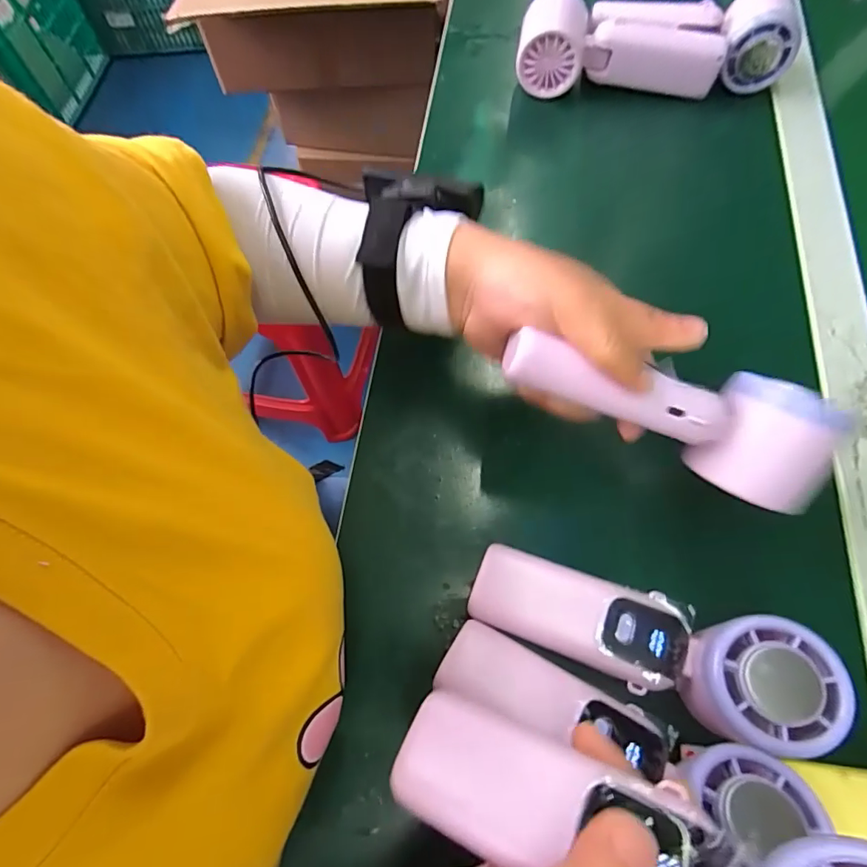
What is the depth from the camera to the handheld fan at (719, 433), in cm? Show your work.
Edges: (514, 334), (833, 470)
Real span parallel to the image plane: about 16.6 cm
Apparent span = sqrt((833 - 514)^2 + (470 - 334)^2) = 347 px
Focal length: about 480 px
Distance = focal length * real span / apparent span = 480 * 16.6 / 347 = 23.0 cm
